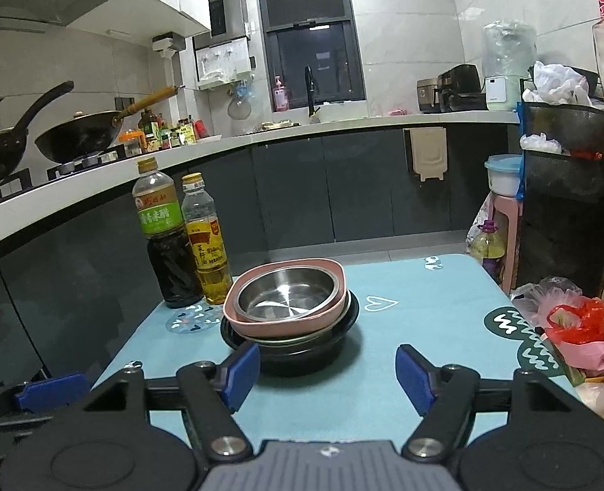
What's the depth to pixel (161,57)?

1.62 m

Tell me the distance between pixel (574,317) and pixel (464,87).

1.29 m

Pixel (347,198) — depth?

1.77 m

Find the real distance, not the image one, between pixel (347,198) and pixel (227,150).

0.71 m

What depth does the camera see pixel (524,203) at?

1.03 m

